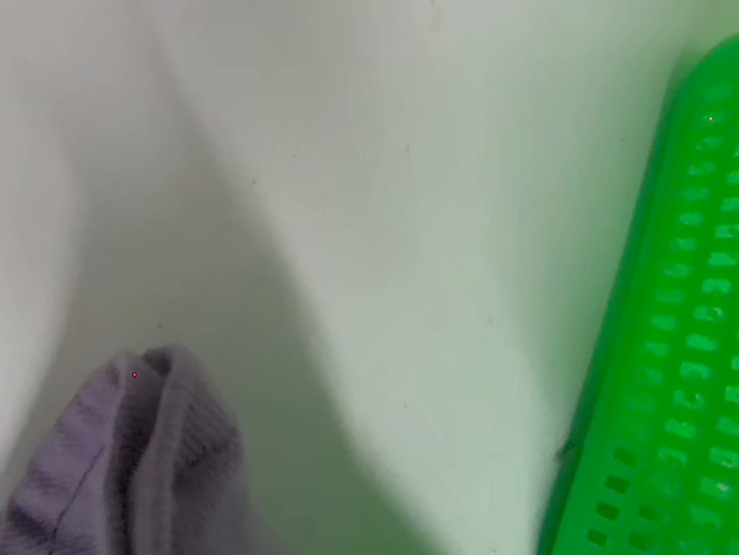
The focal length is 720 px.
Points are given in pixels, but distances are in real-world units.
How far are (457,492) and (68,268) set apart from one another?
0.423ft

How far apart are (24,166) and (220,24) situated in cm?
5.8

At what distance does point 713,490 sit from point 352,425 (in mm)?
83

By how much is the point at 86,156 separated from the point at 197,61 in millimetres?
35

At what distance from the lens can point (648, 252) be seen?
25.0cm

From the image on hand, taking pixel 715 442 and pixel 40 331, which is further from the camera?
pixel 715 442

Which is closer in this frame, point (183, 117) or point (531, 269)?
point (183, 117)

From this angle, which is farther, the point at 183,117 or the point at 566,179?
the point at 566,179

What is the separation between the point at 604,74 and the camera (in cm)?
25.1

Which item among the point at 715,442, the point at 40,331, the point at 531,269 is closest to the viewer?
the point at 40,331

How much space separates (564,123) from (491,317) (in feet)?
0.195

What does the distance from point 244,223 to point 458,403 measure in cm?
8.4

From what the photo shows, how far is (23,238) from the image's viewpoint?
0.471 feet

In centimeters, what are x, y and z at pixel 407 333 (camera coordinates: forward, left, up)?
(21.1, -0.8, -1.3)

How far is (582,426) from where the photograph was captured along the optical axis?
0.838 feet

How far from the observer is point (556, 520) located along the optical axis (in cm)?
25.2

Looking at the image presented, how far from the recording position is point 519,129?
9.10 inches

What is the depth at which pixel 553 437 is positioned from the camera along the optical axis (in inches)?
9.80

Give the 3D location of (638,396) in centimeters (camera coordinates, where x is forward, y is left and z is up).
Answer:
(23.5, -6.8, -2.9)

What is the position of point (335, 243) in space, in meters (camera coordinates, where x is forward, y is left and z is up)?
(0.194, 0.010, 0.009)

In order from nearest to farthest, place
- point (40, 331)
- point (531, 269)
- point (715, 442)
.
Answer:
point (40, 331)
point (715, 442)
point (531, 269)

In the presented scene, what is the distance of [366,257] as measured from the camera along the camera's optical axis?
7.91 inches

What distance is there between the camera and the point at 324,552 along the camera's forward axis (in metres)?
0.200
